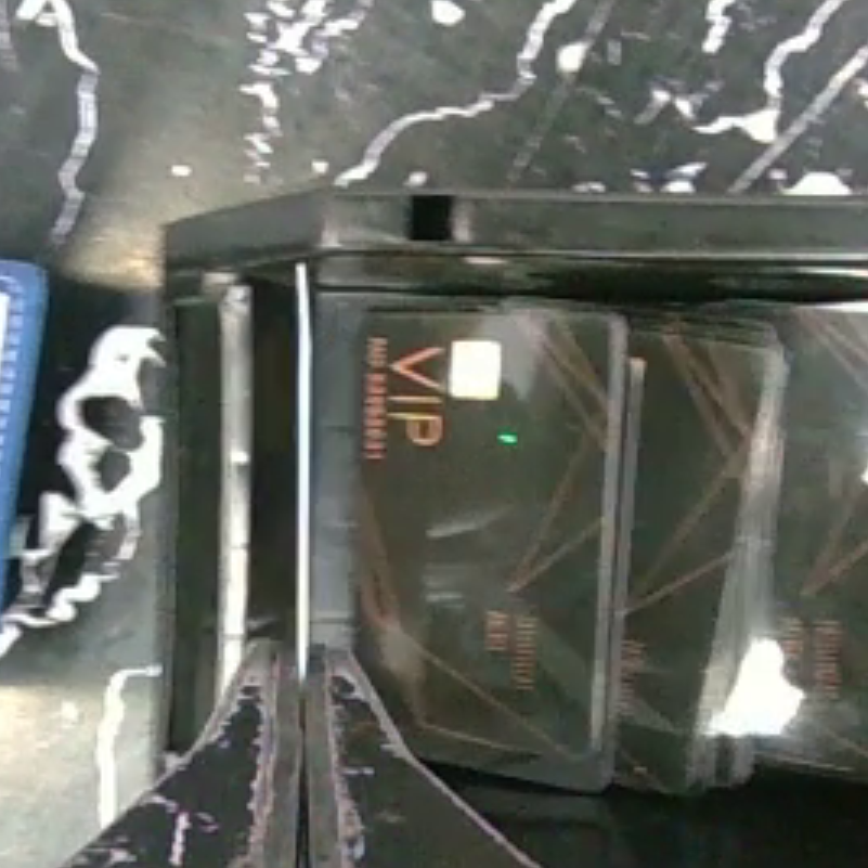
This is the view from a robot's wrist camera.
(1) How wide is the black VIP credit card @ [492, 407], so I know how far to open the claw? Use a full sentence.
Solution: From the image, the width of the black VIP credit card @ [492, 407] is estimated at 53 millimetres.
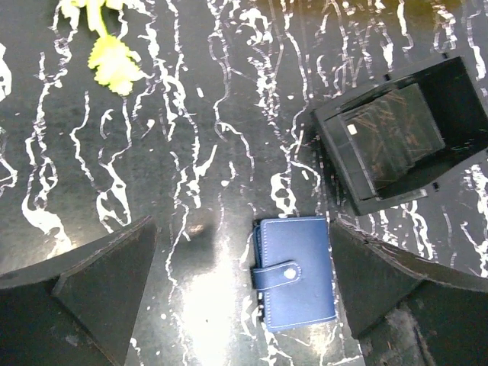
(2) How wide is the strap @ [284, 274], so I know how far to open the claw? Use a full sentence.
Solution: From the image, the width of the strap @ [284, 274] is estimated at 20 millimetres.
